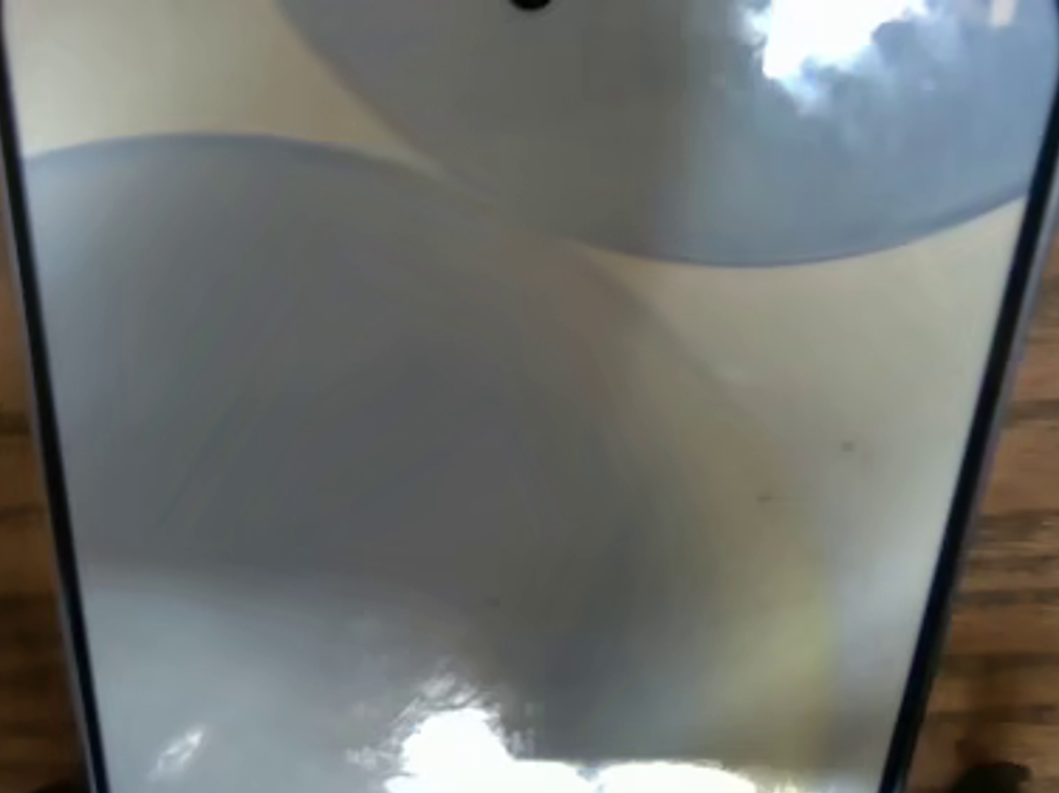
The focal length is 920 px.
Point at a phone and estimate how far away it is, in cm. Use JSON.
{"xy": [529, 283], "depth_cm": 6.9}
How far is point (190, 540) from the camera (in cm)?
7.8
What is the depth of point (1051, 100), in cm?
6.6
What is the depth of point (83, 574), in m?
0.08
